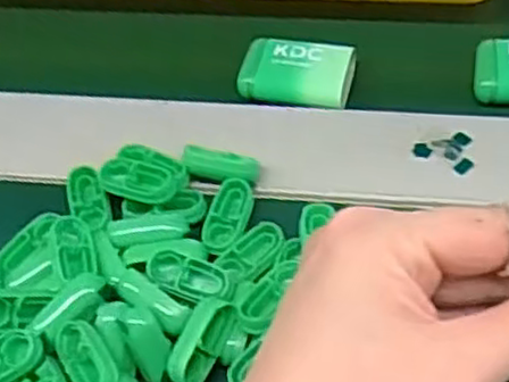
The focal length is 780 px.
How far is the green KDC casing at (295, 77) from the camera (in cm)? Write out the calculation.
Endpoints: (240, 68), (353, 78)
Real span ≈ 5.3 cm
Span in the image = √((353 - 240)² + (78 - 68)²) = 113 px
Depth = focal length × real span / span in the image = 780 × 5.3 / 113 = 36.6 cm
